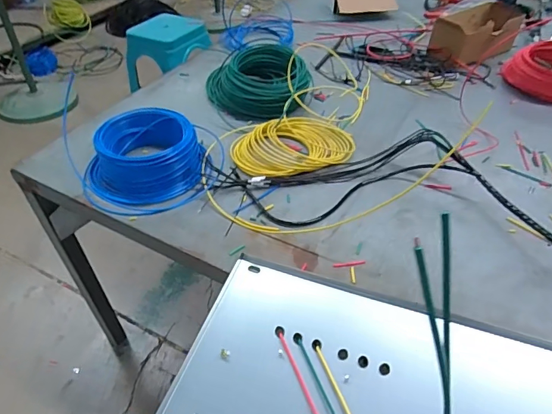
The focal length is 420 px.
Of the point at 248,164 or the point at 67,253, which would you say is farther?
the point at 67,253

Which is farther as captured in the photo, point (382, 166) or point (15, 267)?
point (15, 267)

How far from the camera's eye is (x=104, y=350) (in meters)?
1.163

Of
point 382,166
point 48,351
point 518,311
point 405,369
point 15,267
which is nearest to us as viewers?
point 405,369

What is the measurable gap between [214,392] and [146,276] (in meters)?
0.956

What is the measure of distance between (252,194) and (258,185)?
0.067ft

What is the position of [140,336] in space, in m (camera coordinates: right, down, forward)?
(-0.400, 0.382, 1.214)

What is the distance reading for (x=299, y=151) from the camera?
0.804 metres

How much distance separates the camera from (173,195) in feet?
2.433

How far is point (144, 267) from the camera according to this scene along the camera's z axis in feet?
4.631

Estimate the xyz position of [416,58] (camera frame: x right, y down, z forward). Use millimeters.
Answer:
(344, -365, 1068)

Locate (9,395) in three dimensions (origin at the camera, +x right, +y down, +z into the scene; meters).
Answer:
(-0.744, 0.524, 1.129)

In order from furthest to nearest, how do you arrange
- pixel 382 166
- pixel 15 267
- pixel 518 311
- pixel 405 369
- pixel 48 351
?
pixel 15 267 → pixel 48 351 → pixel 382 166 → pixel 518 311 → pixel 405 369

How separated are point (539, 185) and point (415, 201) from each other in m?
0.220

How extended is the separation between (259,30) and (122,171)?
2.366ft

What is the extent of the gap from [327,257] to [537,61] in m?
0.682

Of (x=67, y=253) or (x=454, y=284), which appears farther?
(x=67, y=253)

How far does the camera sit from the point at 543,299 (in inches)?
22.23

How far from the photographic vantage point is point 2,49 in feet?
7.801

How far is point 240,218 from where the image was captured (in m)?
0.682

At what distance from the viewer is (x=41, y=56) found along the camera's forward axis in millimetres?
2499

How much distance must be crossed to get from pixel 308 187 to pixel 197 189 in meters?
0.194

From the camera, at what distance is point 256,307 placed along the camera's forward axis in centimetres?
56.3
